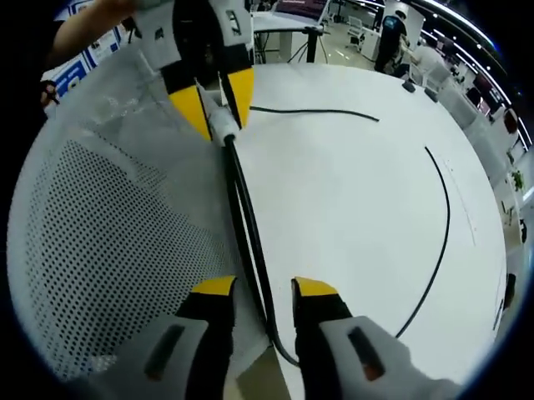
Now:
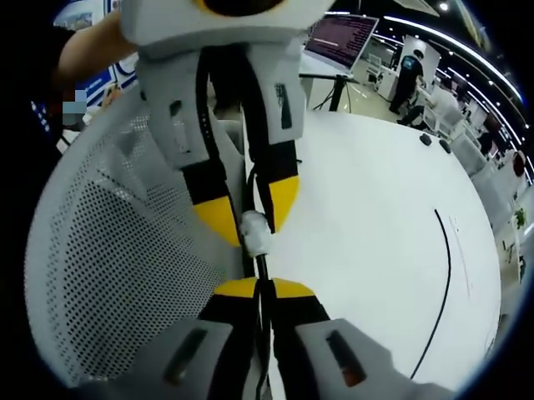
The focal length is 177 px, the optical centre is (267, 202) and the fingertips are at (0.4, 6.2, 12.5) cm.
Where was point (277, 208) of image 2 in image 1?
[238, 98]
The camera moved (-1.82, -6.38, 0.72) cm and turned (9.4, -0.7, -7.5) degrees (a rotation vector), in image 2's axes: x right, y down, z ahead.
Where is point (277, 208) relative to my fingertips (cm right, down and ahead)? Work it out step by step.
Same point in image 1: (238, 98)
Lens distortion: too large to triangulate
Depth by eye ≈ 11.0 cm
Right of the camera = (x − centre x) × depth / focal length = (277 − 267) × 11.0 / 177 = 0.6 cm
Down from the camera = (y − centre y) × depth / focal length = (208 − 202) × 11.0 / 177 = 0.4 cm
From the fingertips = (right, down, depth) − fingertips = (0.6, 0.4, 11.0) − (0.4, 6.2, 12.5) = (0.2, -5.8, -1.5) cm
Between the fingers? no
